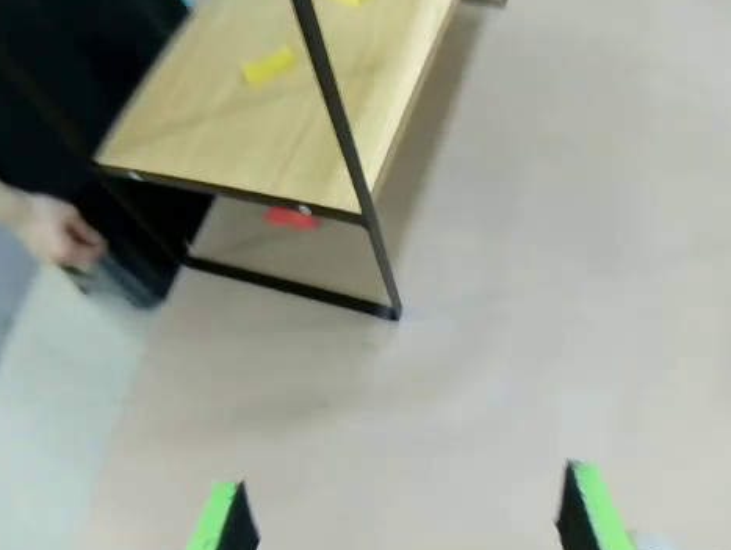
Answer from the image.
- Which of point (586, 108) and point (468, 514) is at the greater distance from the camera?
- point (586, 108)
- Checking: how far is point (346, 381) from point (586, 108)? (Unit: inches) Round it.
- approx. 14 in
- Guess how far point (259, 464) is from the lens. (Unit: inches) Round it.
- approx. 16 in
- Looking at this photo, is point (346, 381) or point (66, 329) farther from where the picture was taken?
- point (66, 329)
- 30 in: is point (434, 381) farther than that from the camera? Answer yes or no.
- no
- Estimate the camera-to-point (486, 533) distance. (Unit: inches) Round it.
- approx. 15 in
